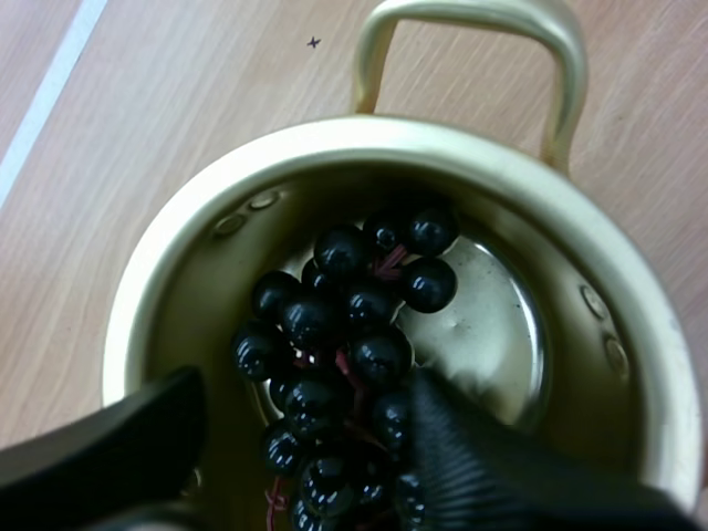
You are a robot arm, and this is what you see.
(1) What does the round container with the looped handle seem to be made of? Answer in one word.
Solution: Metal
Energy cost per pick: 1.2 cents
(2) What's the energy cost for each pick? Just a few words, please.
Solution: 1.2 cents per pick
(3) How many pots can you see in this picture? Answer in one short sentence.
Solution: There is one pot.
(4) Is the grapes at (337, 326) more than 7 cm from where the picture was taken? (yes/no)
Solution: Yes
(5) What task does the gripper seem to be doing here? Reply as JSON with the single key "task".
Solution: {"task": "placing grapes in a pot or picking them up from it"}
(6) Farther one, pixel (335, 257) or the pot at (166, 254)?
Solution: pixel (335, 257)
